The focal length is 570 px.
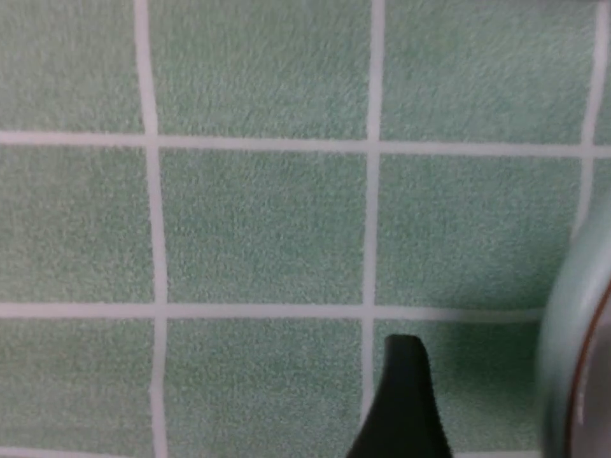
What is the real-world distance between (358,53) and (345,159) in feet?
0.074

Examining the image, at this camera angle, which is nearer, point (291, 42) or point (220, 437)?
point (291, 42)

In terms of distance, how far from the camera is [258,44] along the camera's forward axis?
0.121 m

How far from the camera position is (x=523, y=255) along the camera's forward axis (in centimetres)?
13.4

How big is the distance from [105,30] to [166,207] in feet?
0.125

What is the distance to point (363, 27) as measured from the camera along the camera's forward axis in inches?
4.76

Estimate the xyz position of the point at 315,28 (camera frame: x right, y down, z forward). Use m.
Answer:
(0.002, -0.042, 0.121)

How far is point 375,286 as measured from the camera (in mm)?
135

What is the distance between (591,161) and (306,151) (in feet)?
0.214

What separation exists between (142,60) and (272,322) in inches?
2.54

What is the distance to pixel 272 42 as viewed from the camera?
12.1cm

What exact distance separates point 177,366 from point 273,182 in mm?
50

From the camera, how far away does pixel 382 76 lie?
123 millimetres

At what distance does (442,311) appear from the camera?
0.137 m

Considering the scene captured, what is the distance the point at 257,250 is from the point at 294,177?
0.063 ft

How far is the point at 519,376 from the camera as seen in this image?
0.142 metres

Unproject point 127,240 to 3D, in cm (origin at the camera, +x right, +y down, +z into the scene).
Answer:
(-4.0, 0.3, 13.1)

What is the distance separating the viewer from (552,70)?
0.407 feet

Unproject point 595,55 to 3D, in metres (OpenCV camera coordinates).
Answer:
(0.063, -0.038, 0.123)
